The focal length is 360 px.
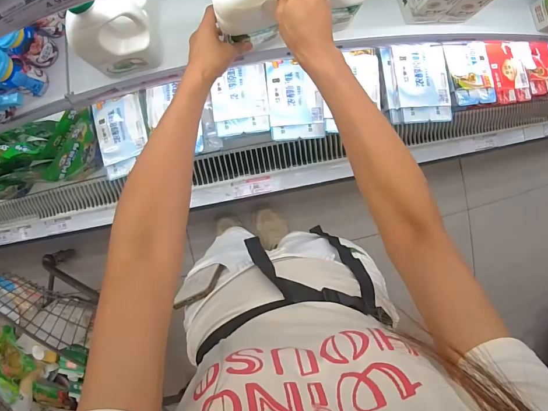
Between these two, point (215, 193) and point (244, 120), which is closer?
point (244, 120)

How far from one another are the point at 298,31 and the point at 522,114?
1.052 metres

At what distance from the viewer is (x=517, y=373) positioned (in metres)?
0.197

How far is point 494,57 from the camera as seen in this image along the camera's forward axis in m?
0.699

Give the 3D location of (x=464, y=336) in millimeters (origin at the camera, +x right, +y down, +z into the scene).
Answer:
(151, 108, 245)

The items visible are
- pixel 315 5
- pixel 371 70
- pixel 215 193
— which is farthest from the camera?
pixel 215 193

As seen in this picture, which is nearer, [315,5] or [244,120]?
[315,5]

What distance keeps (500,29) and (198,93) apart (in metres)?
0.629

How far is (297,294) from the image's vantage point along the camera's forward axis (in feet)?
1.335

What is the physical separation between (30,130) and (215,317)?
74.0 cm

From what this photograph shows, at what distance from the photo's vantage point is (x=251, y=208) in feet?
4.463

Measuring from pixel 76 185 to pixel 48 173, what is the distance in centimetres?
17.6

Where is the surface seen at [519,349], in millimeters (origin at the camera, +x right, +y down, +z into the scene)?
(190, 117, 216)

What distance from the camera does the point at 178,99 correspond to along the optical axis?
1.325ft

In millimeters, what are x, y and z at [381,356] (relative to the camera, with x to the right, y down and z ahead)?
(79, 114, 244)

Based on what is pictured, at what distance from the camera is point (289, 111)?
795 mm

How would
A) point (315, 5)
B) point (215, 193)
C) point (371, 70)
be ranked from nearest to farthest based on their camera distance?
point (315, 5) < point (371, 70) < point (215, 193)

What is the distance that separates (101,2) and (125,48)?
0.101 meters

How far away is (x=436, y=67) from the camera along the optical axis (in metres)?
0.683

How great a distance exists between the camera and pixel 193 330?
0.459 metres

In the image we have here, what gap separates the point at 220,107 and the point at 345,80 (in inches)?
18.78

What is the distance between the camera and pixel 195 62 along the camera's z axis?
429mm
